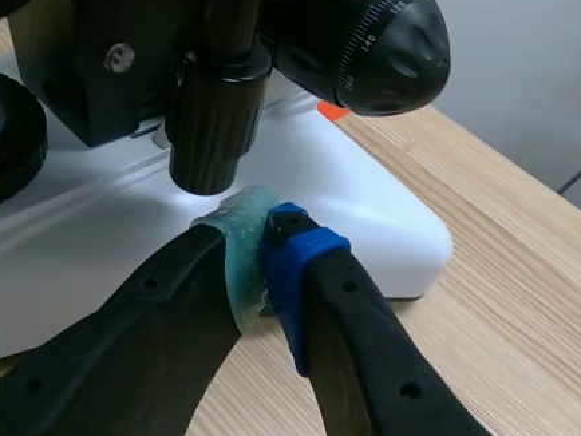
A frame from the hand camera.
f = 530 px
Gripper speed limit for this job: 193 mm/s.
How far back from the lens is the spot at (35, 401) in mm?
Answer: 65 millimeters
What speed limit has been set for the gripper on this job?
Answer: The gripper speed limit is 193 mm/s.
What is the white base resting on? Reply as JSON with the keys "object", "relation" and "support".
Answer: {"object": "white base", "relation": "on", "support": "wooden surface"}
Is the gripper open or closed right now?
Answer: Closed, or nearly so.
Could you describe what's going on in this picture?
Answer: Two dark gripper fingers, one with a translucent teal tip and the other with a blue band, meet in front of a device with a white base. Black parts of the device, including a knob marked with a numbered scale, hang above the fingers. Everything is over a light wood-grain surface, with a plain grey area behind.
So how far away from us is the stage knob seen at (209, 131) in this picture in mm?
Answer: 147 millimeters
